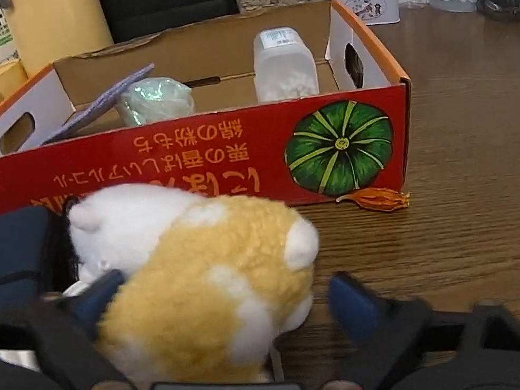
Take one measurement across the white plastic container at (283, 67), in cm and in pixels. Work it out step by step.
Actual size ≈ 4.3 cm
Edge pixels: (254, 68), (314, 59)
Size in the image = sqrt((314 - 254)^2 + (68 - 59)^2) = 61 px
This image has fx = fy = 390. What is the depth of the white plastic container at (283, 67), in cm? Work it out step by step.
Distance from the camera = focal length * actual size / size in the image = 390 * 4.3 / 61 = 27.5 cm
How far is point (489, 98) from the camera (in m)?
0.283
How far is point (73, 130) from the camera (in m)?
0.290
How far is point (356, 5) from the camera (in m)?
0.482
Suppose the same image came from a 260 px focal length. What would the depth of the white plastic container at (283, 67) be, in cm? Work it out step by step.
Distance from the camera = focal length * actual size / size in the image = 260 * 4.3 / 61 = 18.3 cm
